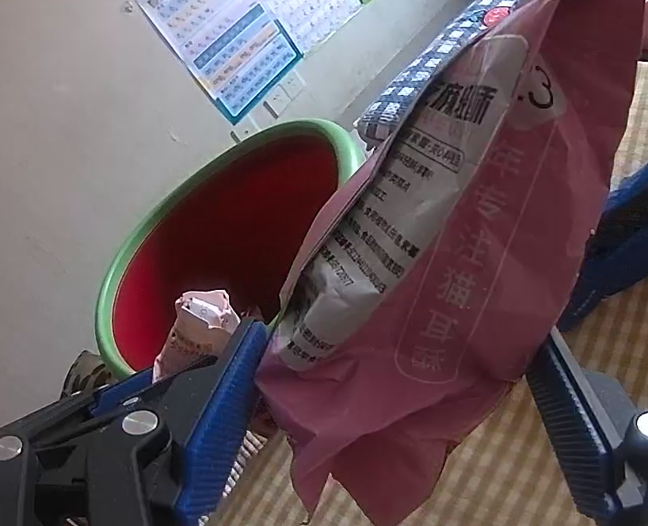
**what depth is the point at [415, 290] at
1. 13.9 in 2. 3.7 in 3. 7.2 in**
2

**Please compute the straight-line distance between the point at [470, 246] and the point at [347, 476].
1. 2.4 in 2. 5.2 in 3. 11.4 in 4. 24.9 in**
1

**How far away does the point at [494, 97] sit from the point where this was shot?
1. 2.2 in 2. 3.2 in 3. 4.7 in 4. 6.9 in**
2

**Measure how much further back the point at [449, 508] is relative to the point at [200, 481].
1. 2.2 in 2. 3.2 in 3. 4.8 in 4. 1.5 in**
3

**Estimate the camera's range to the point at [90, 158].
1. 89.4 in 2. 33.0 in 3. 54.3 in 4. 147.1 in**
3

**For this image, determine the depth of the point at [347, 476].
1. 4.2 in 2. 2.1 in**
1

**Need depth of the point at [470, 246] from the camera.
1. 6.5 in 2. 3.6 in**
2

